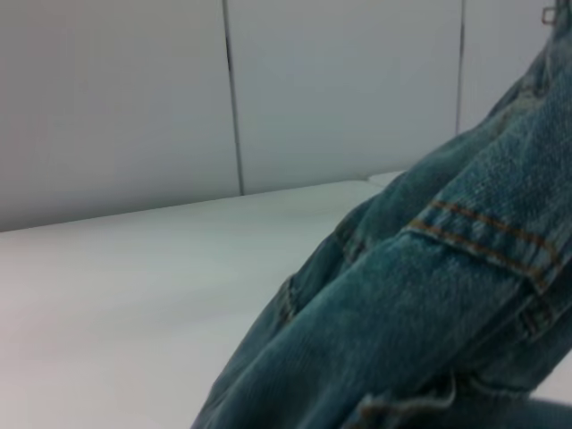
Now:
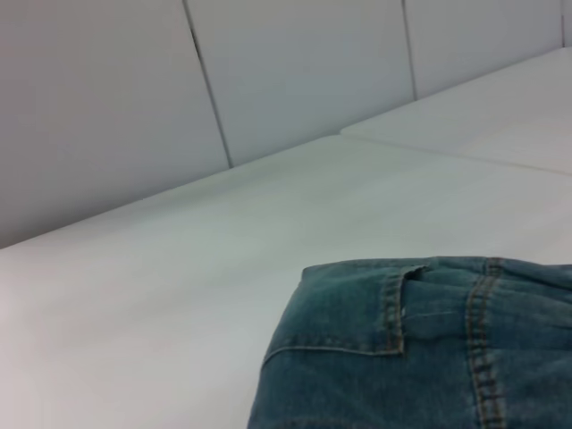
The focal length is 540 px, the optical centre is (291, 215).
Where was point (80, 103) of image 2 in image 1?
[87, 94]
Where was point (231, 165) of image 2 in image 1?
[243, 193]
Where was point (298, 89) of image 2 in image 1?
[330, 124]
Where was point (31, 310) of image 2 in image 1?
out of view
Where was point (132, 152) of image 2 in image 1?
[135, 159]
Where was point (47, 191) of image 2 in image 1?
[30, 185]
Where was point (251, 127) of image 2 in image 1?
[272, 155]
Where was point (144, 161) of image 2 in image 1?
[146, 171]
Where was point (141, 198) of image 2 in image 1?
[134, 212]
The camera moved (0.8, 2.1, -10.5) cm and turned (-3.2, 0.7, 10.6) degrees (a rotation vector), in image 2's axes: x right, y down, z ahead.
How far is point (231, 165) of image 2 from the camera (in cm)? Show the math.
In image 1: (243, 193)
Lens distortion: small
Without the rotation = (243, 193) rotated by (3.2, -0.7, -10.6) degrees = (230, 173)
Disparity in y = 173 - 165 = 8 px, too small to triangulate
Estimated depth ~ 92.2 cm
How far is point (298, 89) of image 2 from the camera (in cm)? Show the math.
In image 1: (330, 124)
Lens distortion: small
Without the rotation = (330, 124) rotated by (3.2, -0.7, -10.6) degrees = (303, 88)
Disparity in x = 303 - 298 = 5 px, too small to triangulate
Estimated depth ~ 94.1 cm
